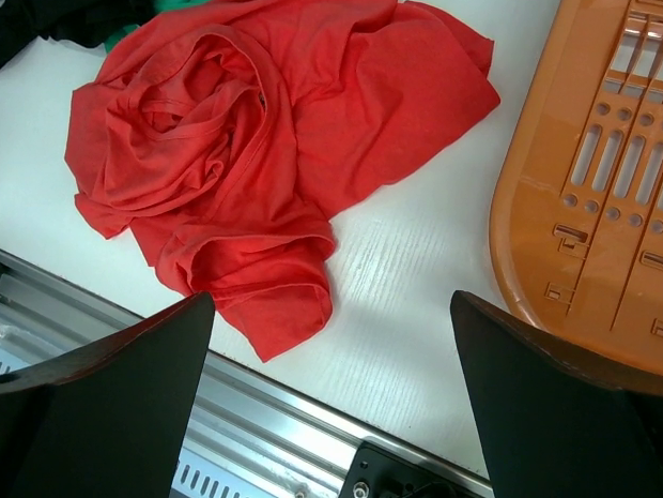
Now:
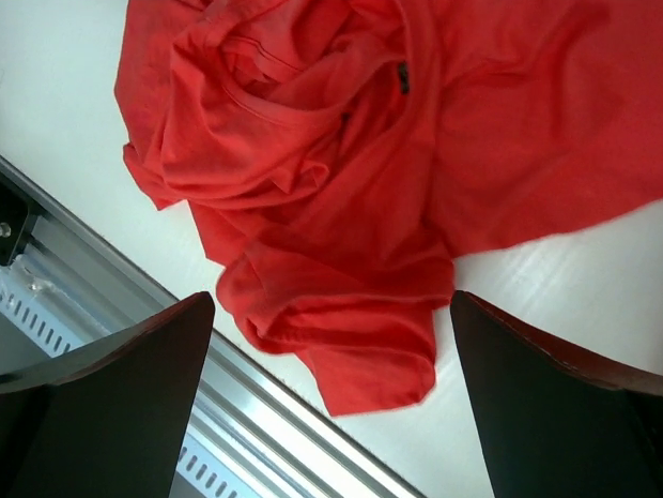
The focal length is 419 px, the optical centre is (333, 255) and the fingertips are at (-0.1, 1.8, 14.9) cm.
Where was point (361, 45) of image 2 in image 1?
[231, 84]
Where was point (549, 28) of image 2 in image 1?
[340, 56]
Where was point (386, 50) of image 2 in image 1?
[247, 85]
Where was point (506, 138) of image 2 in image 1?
[339, 129]
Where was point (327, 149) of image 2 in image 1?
[221, 154]
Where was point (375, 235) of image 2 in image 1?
[266, 206]
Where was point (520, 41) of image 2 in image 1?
[327, 67]
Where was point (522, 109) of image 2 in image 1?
[344, 109]
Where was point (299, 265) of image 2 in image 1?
[212, 230]
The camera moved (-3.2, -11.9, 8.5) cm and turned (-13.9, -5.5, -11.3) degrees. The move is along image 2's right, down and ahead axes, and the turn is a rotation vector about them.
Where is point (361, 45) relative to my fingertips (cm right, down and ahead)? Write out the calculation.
In image 1: (231, 84)
Lens distortion: small
Corrected for the turn = (231, 84) rotated by (13.9, 5.5, 11.3) degrees = (311, -62)
Shift in y = -62 - 45 = -107 px
Pixels from centre = -62 - 255 = -317 px
Depth = (focal length * move down - pixels from centre * move ahead) / shift = (419 * (-11.9) - (-317) * 8.5) / (-107) = (-4986.1 - (-2694.5)) / (-107) = -2291.6 / (-107) = 21.4 cm
Right of the camera = (x - centre x) * depth / focal length = (361 - 333) * 21.4 / 419 = 1.4 cm
Down from the camera = (y - centre y) * depth / focal length = (45 - 255) * 21.4 / 419 = -10.7 cm
From the fingertips = (right, down, depth) - fingertips = (1.4, -10.7, 21.4) - (-0.1, 1.8, 14.9) = (1.5, -12.5, 6.5) cm
Between the fingers? no
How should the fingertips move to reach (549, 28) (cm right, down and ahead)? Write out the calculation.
In image 1: (340, 56)
Lens distortion: small
Corrected for the turn = (340, 56) rotated by (13.9, 5.5, 11.3) degrees = (442, -80)
Shift in y = -80 - 28 = -108 px
Pixels from centre = -80 - 255 = -335 px
Depth = (focal length * move down - pixels from centre * move ahead) / shift = (419 * (-11.9) - (-335) * 8.5) / (-108) = (-4986.1 - (-2847.5)) / (-108) = -2138.6 / (-108) = 19.8 cm
Right of the camera ≈ 10.3 cm
Down from the camera ≈ -10.9 cm
From the fingertips = (right, down, depth) - fingertips = (10.3, -10.9, 19.8) - (-0.1, 1.8, 14.9) = (10.4, -12.7, 4.9) cm
Between the fingers? no
